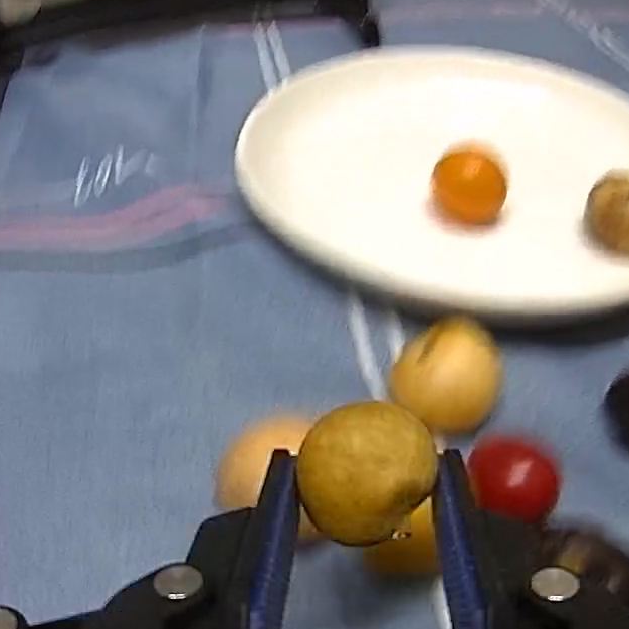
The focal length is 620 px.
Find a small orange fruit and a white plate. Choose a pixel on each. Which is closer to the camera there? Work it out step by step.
Small orange fruit: pixel (471, 181), depth: about 28.4 cm
White plate: pixel (338, 154), depth: about 34.7 cm
Comparison: 28.4 < 34.7
Closer: small orange fruit
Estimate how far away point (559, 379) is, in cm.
23.7
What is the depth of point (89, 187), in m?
0.329
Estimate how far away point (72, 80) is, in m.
0.448
